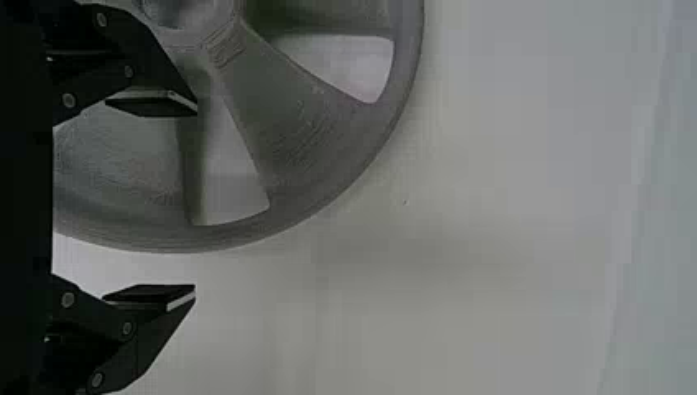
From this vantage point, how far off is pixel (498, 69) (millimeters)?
Its depth is about 278 mm.
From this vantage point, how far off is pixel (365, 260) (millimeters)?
Its depth is about 273 mm.
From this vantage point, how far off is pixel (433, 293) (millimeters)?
Its depth is about 286 mm.
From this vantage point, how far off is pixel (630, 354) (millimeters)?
Its depth is about 333 mm.
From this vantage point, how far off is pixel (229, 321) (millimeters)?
Its depth is about 258 mm.
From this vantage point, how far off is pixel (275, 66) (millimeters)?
Its depth is about 219 mm.
